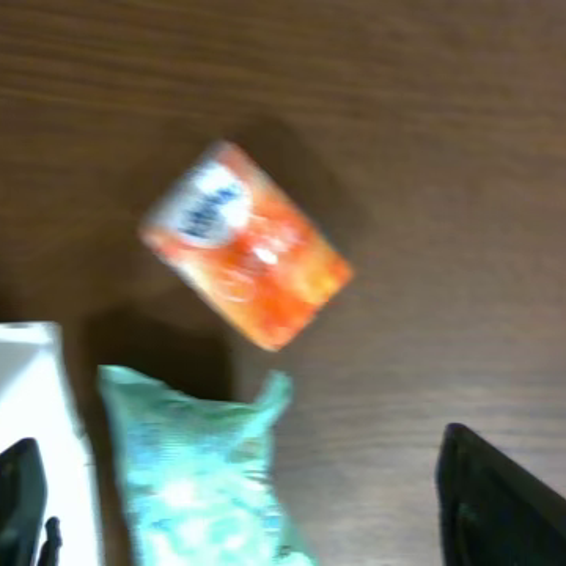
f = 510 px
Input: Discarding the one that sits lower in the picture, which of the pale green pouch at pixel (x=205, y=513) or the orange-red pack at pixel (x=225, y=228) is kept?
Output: the orange-red pack
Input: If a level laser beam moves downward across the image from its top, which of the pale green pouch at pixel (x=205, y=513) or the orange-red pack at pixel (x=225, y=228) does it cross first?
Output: the orange-red pack
